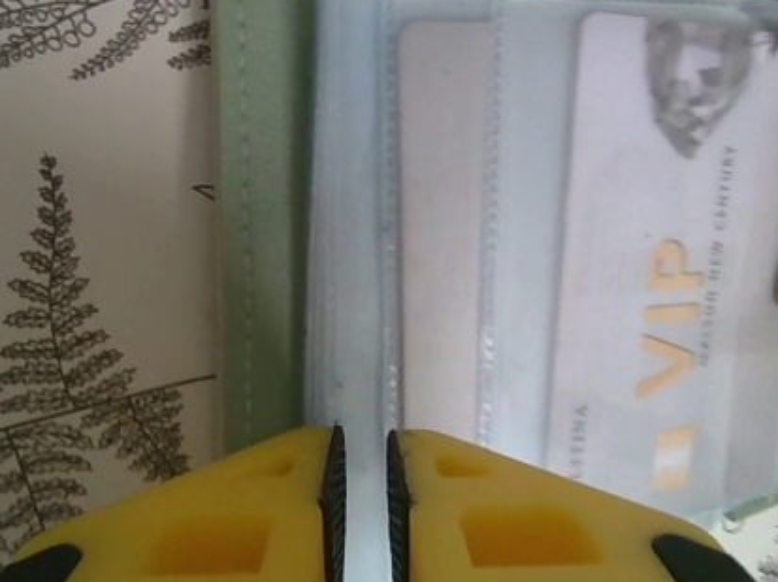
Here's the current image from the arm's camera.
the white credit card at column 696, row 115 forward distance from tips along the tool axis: 4.9 cm
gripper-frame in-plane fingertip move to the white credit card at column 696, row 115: right 5.7 cm; up 2.9 cm
